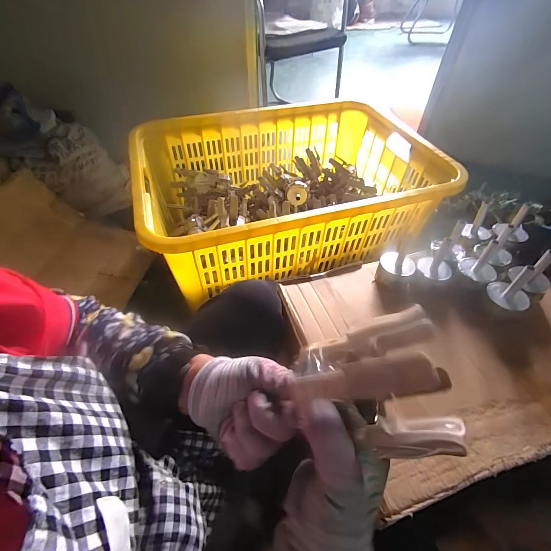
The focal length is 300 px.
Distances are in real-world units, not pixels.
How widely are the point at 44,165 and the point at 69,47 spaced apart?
0.736 metres

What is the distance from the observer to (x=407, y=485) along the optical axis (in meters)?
0.349

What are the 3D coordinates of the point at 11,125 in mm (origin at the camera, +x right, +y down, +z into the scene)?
(-892, -508, 1021)

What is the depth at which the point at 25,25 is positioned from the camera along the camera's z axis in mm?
1217

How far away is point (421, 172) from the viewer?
884 mm

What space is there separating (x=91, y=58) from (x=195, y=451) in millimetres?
1689

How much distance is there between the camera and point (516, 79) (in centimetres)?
151.6

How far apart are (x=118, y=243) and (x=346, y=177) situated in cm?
84.1

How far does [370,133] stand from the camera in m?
1.049

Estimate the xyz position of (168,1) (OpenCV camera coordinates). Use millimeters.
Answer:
(-426, -1088, 1196)

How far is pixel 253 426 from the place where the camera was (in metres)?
0.248

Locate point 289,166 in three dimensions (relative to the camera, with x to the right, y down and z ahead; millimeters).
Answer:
(51, -409, 1134)

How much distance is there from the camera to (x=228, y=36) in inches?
52.43

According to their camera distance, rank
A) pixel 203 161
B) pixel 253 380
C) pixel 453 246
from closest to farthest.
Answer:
pixel 253 380 → pixel 453 246 → pixel 203 161

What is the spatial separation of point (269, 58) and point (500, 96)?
124.2 centimetres

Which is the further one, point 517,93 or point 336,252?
point 517,93

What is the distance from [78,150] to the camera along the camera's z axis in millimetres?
1021

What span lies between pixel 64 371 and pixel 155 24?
1.594 meters

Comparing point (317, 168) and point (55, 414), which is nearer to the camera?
point (55, 414)

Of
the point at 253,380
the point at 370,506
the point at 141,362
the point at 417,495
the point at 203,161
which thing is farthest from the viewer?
the point at 203,161

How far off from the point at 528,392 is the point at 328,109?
986mm

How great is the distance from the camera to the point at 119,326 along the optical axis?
33.8 centimetres

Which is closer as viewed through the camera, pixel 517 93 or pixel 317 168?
pixel 317 168
